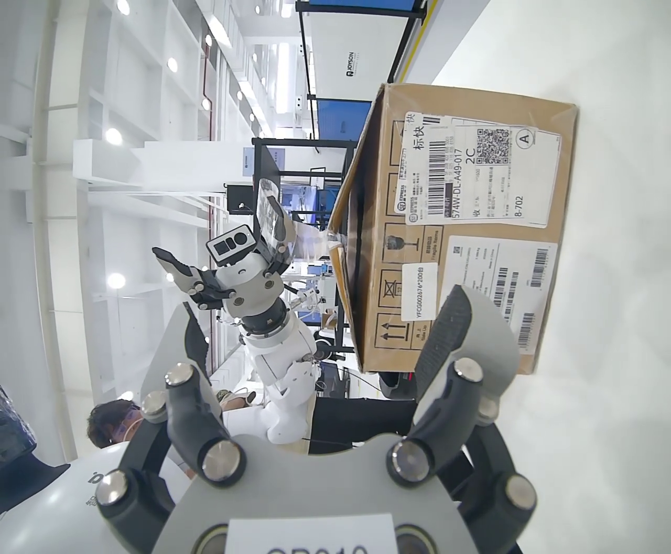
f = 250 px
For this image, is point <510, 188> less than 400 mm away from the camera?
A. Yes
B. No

A

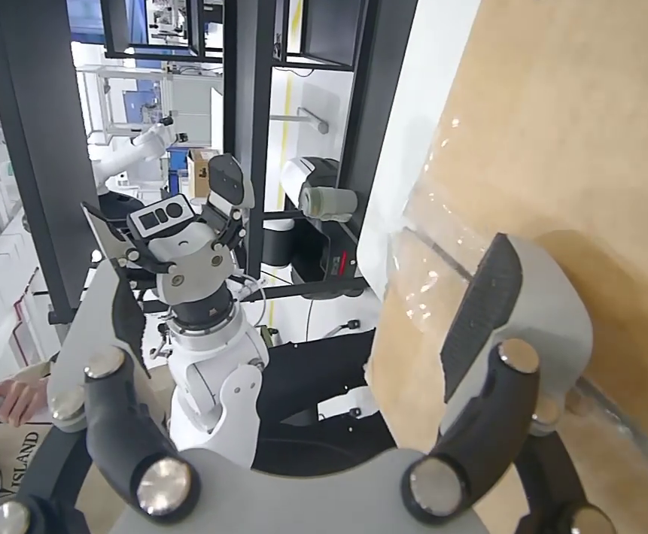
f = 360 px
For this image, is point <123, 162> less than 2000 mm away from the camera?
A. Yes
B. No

A

